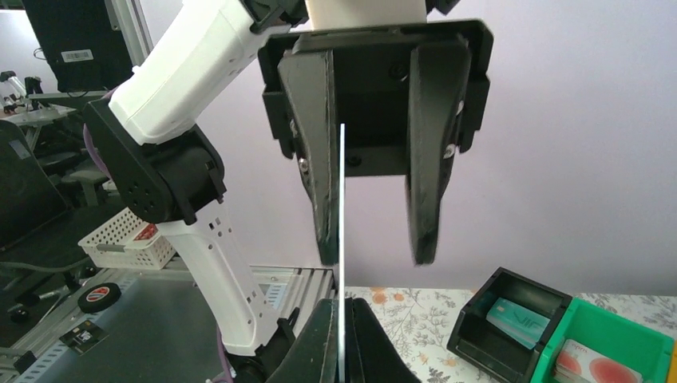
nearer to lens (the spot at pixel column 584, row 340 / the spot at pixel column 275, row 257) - the spot at pixel column 584, row 340
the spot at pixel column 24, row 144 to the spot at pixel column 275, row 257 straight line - 185 centimeters
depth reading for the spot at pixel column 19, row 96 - 322 centimeters
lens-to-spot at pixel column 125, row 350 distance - 63 centimeters
